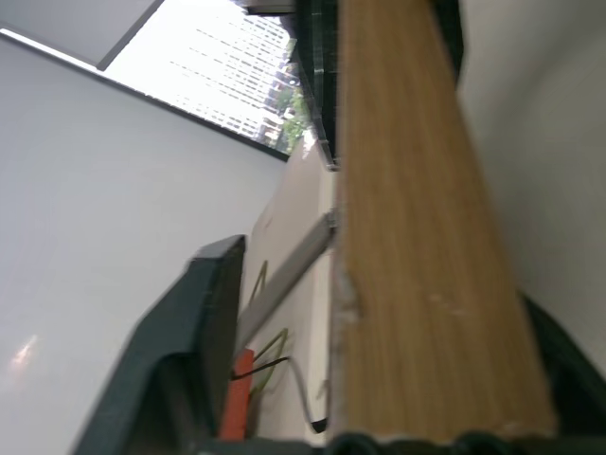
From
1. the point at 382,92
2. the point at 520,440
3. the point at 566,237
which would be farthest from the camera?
the point at 566,237

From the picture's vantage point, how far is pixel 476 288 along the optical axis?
0.210 feet

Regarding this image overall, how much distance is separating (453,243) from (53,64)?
1.289 meters

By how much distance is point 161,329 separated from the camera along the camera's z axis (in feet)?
0.218

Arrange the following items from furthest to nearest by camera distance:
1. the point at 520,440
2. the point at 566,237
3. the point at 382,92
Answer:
the point at 566,237 > the point at 382,92 > the point at 520,440

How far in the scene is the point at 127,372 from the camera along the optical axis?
6.0 cm

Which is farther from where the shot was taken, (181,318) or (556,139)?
(556,139)

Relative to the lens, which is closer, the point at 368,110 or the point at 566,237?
the point at 368,110

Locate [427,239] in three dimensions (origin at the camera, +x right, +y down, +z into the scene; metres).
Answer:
(0.020, 0.002, 0.062)

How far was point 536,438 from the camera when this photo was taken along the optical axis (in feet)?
0.181

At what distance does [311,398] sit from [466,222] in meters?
0.235

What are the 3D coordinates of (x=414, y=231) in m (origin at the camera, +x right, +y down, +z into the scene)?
(0.018, 0.000, 0.062)

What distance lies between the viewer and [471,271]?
6.5 cm

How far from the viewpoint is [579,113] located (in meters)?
0.136

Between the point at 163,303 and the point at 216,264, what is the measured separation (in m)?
0.013

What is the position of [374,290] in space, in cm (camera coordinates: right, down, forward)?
(1.1, 0.9, 5.8)

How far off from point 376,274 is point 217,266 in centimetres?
3.5

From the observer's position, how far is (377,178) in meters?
0.067

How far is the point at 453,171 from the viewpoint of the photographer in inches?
2.76

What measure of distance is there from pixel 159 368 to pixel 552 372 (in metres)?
0.068

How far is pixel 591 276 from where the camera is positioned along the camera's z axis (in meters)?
0.112
